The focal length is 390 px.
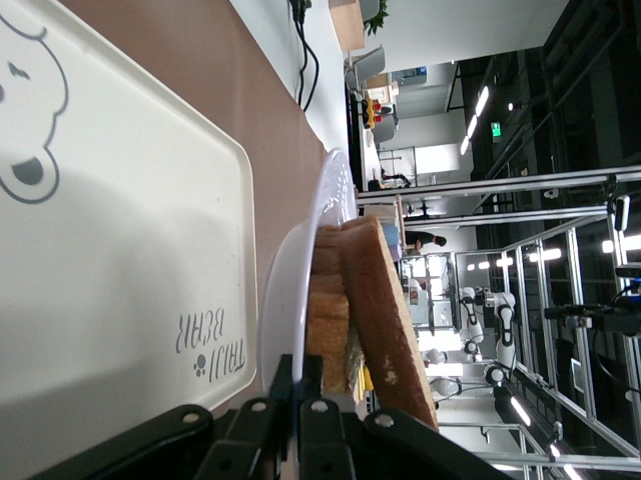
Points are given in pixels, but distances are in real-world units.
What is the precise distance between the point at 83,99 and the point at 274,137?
1.244 feet

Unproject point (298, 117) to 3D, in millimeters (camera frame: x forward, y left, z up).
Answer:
(746, 48, 245)

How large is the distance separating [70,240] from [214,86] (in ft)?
0.85

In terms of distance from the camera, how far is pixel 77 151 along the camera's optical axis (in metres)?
0.23

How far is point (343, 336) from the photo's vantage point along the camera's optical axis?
17.0 centimetres

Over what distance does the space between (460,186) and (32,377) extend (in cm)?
132.7

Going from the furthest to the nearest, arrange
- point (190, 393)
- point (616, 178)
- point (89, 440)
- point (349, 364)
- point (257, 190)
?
point (616, 178) > point (257, 190) > point (190, 393) > point (89, 440) > point (349, 364)

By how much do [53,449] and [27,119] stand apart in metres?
0.17

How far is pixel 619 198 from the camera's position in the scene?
121.4 centimetres

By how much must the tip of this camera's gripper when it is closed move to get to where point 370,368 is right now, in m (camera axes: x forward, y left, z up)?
(0.008, -0.031, 0.007)

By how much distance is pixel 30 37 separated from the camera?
20.4cm

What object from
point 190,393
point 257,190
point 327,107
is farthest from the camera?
point 327,107

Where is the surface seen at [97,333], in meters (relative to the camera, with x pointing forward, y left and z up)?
(0.232, 0.136, -0.054)

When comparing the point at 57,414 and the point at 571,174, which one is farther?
the point at 571,174

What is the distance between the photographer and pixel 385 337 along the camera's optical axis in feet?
0.56

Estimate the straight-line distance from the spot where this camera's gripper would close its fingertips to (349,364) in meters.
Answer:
0.03

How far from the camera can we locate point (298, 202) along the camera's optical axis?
0.70 m

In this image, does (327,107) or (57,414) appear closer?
(57,414)

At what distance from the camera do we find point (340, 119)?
4.214 feet

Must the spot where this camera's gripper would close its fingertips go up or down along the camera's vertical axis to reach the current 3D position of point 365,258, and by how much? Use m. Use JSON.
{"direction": "up", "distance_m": 0.055}

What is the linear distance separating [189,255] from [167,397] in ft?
0.38

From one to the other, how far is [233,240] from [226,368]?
0.436 feet

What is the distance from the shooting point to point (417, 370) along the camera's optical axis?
0.17 m

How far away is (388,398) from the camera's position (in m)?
0.17

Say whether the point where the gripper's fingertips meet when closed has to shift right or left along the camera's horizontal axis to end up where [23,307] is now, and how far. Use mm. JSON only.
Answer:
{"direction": "left", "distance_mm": 136}

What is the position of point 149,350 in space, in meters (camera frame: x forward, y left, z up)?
(0.276, 0.124, -0.076)

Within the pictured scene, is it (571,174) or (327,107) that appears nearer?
(327,107)
